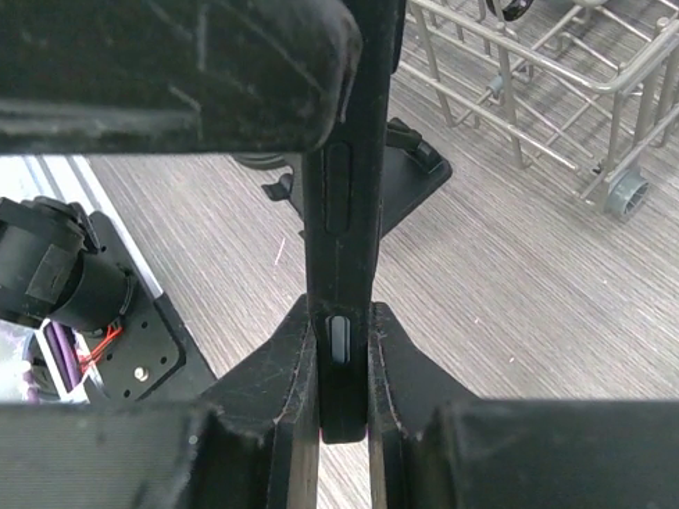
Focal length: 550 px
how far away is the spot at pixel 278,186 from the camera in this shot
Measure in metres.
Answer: 0.417m.
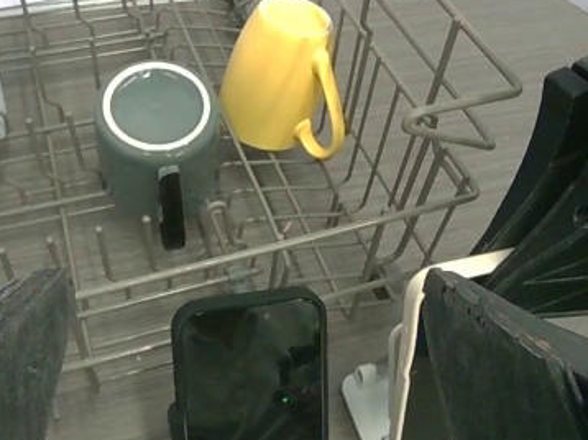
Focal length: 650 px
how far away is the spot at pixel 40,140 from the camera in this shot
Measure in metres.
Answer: 0.551m.
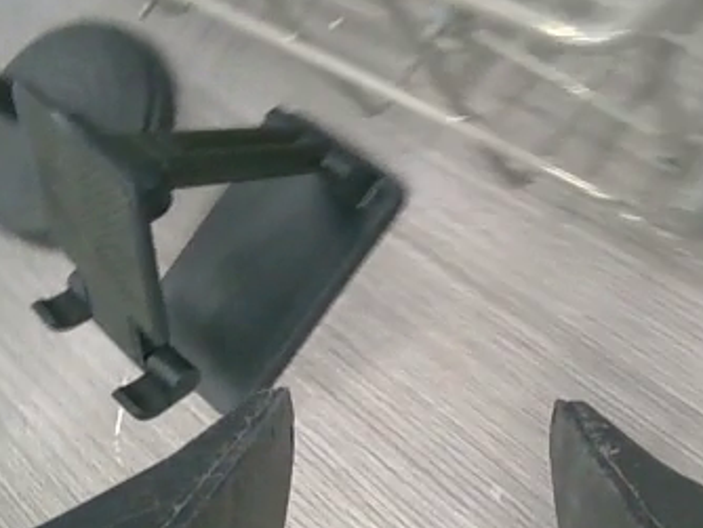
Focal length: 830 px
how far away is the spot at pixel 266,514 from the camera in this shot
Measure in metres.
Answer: 0.130m.
